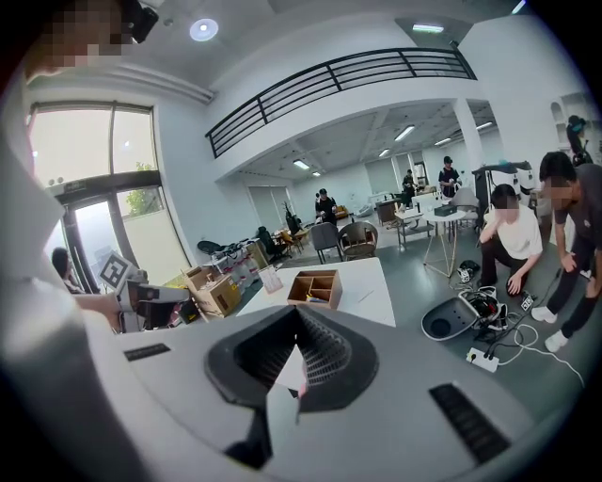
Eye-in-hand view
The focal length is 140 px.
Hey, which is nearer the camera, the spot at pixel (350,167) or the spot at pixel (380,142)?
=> The spot at pixel (380,142).
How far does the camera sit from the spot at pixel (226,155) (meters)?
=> Approximately 2.70 meters.
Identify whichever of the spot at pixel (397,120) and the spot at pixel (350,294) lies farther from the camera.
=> The spot at pixel (397,120).
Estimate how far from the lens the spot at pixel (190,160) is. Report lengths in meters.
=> Approximately 2.44 meters.
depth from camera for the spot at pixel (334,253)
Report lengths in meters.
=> Approximately 3.06 meters.
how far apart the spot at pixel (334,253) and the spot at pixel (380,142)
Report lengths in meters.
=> Approximately 4.18 meters.
